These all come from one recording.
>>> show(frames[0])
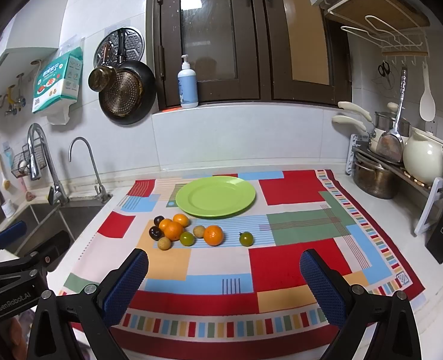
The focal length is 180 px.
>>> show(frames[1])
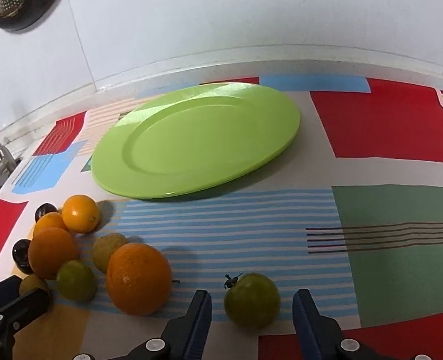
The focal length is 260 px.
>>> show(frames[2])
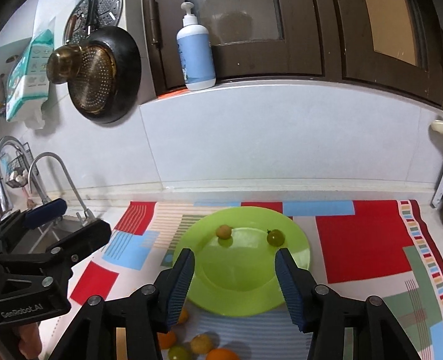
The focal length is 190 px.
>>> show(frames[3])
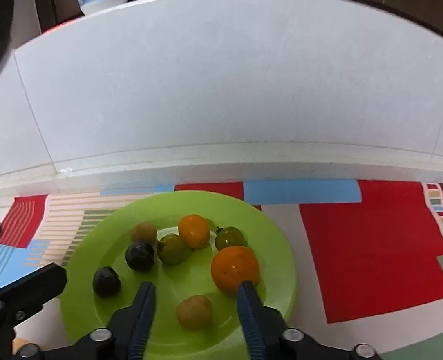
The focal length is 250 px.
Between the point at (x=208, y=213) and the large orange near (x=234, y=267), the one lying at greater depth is the point at (x=208, y=213).
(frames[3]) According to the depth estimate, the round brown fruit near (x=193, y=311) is 6.4 in from the camera.
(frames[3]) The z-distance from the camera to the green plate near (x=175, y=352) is 6.0 in.
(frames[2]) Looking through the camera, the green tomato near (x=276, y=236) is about 11.4 in away.
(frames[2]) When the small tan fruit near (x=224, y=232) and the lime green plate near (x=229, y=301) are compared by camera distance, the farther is the small tan fruit.
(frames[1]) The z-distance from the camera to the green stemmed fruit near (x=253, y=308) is 4.2 in.
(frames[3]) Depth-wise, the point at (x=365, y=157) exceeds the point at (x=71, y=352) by 9.7 in.
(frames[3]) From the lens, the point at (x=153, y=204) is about 11.2 in away.
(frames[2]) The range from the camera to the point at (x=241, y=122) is 13.2 in.
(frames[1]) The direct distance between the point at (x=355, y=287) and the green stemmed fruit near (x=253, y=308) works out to 2.5 in.
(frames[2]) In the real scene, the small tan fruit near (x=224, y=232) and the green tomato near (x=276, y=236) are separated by 3.5 in, point to point.
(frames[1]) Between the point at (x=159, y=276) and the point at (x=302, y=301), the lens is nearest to the point at (x=302, y=301).
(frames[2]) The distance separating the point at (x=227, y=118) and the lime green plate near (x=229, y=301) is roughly 11.7 in.
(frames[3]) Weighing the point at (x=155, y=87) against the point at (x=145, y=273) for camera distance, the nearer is the point at (x=145, y=273).
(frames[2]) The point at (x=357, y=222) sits 11.8 in from the camera.
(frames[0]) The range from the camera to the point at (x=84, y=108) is 20.8 in.
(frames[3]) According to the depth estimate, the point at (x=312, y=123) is 11.4 in from the camera.
